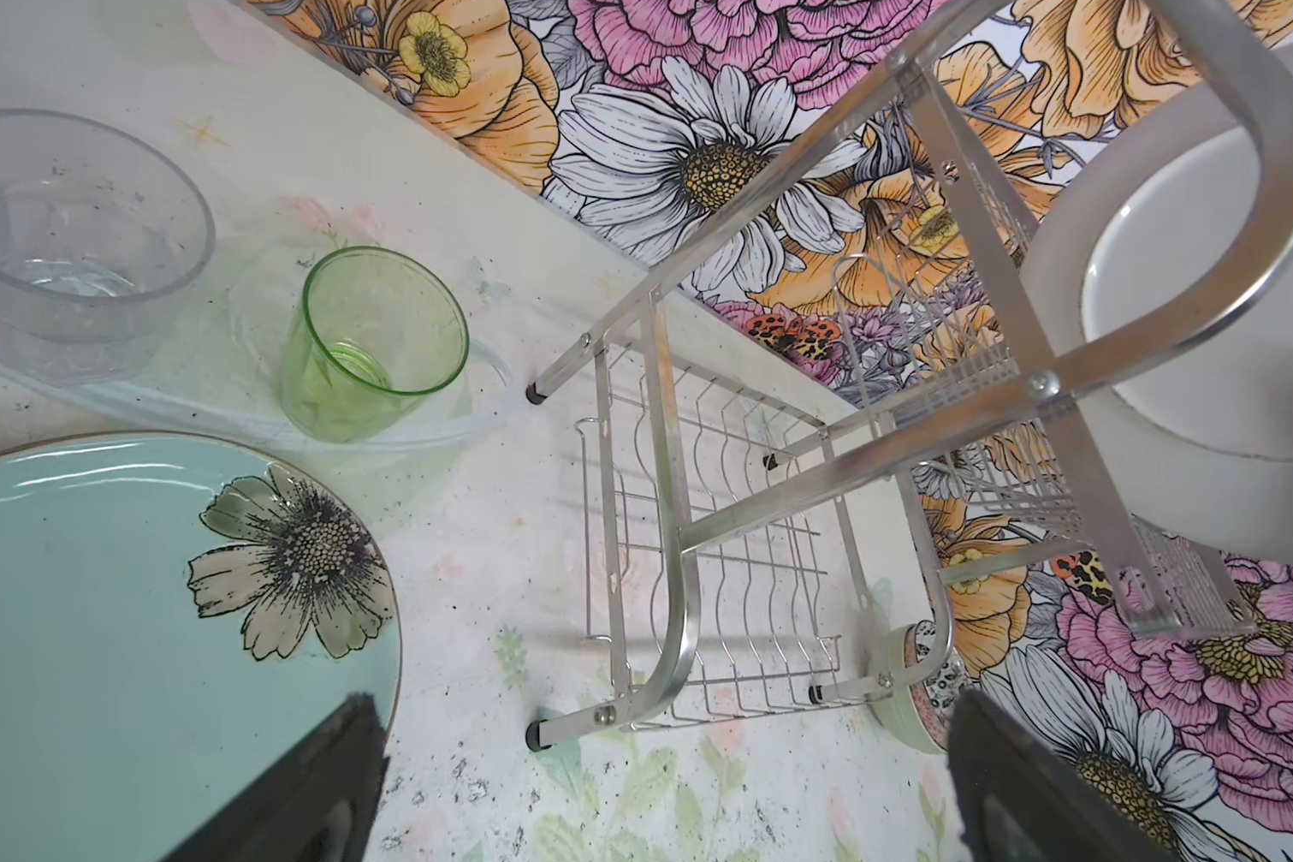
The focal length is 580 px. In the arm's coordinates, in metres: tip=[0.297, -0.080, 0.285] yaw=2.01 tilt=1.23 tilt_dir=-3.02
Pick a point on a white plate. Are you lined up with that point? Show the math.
White plate: pixel (1251, 379)
Spot straight below the gripper: (246, 819)
Offset right in the picture: about 0.219 m
Offset up in the picture: about 0.125 m
Picture right, in the arm's axes = (cos(yaw), sin(yaw)) = (cos(2.01), sin(2.01)) = (-0.425, 0.905)
Picture up, in the arm's axes = (-sin(yaw), cos(yaw)) = (-0.905, -0.425)
Move = offset right * picture right + offset up * picture up = 0.219 * (-0.425, 0.905) + 0.125 * (-0.905, -0.425) = (-0.206, 0.145) m
Goal = tip + move = (0.297, -0.080) + (-0.206, 0.145) = (0.091, 0.065) m
Distance to move = sqrt((-0.206)^2 + 0.145^2) = 0.252 m
Lined up (within 0.02 m)? 0.252 >= 0.02, so no
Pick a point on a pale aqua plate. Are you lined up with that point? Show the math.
Pale aqua plate: pixel (76, 714)
Spot straight below the gripper: (246, 819)
Offset right in the picture: about -0.073 m
Offset up in the picture: about 0.031 m
Picture right, in the arm's axes = (cos(yaw), sin(yaw)) = (cos(2.01), sin(2.01)) = (-0.425, 0.905)
Picture up, in the arm's axes = (-sin(yaw), cos(yaw)) = (-0.905, -0.425)
Move = offset right * picture right + offset up * picture up = -0.073 * (-0.425, 0.905) + 0.031 * (-0.905, -0.425) = (0.003, -0.079) m
Goal = tip + move = (0.297, -0.080) + (0.003, -0.079) = (0.300, -0.159) m
Distance to move = sqrt(0.003^2 + (-0.079)^2) = 0.079 m
Lined up (within 0.02 m)? 0.079 >= 0.02, so no
